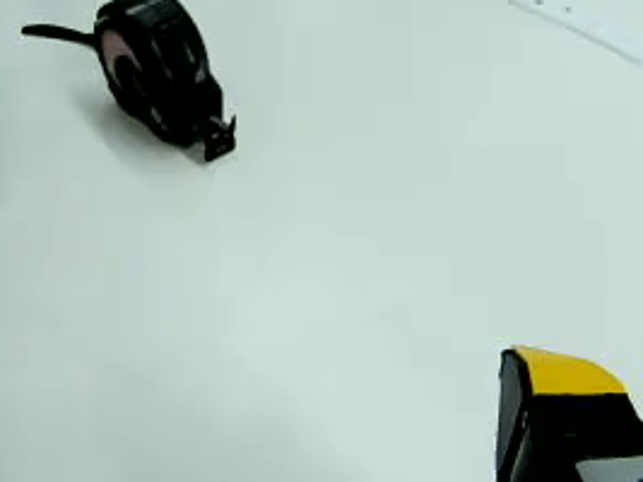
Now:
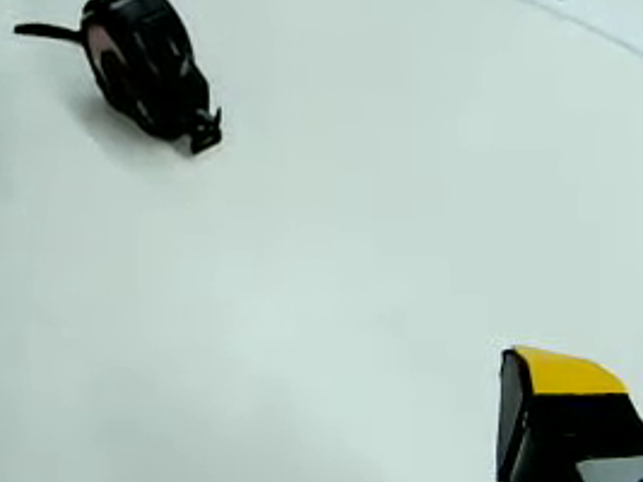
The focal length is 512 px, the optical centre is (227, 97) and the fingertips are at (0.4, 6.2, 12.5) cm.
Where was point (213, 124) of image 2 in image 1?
[227, 131]
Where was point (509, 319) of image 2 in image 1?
[508, 322]
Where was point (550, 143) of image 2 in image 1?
[556, 154]
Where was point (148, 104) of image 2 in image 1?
[161, 111]
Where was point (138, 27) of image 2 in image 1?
[154, 34]
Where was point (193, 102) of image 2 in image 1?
[207, 109]
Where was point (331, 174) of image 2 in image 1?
[341, 182]
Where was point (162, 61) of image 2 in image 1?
[177, 67]
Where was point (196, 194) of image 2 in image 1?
[203, 198]
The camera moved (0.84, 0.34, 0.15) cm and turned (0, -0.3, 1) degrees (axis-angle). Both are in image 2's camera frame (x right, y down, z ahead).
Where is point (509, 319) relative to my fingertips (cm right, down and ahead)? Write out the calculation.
Same point in image 1: (508, 322)
Lens distortion: too large to triangulate
Depth by eye ≈ 18.6 cm
Right of the camera ≈ 12.5 cm
Down from the camera ≈ 9.8 cm
From the fingertips = (right, down, depth) - fingertips = (12.5, 9.8, 18.6) - (0.4, 6.2, 12.5) = (12.1, 3.6, 6.1) cm
Would the fingertips close on that exact spot? no
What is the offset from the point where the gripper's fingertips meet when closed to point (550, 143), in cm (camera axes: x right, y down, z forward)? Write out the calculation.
Same point in image 1: (556, 154)
Lens distortion: too large to triangulate
Depth by eye ≈ 26.6 cm
Right of the camera ≈ 19.7 cm
Down from the camera ≈ 2.8 cm
From the fingertips = (right, down, depth) - fingertips = (19.7, 2.8, 26.6) - (0.4, 6.2, 12.5) = (19.3, -3.4, 14.1) cm
Would the fingertips close on that exact spot? no
